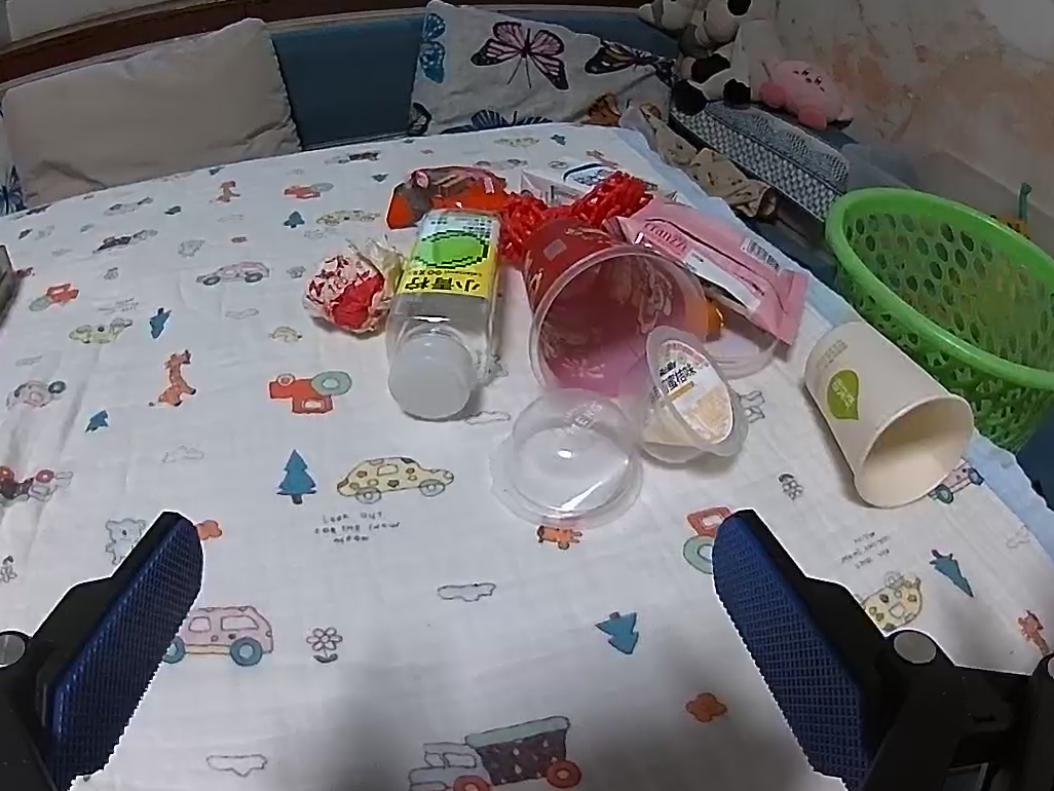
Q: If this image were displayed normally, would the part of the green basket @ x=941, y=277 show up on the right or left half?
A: Right
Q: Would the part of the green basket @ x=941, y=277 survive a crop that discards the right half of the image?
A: No
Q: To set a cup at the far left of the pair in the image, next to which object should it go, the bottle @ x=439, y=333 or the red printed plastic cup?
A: The bottle
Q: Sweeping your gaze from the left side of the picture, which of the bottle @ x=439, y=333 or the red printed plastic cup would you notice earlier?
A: The bottle
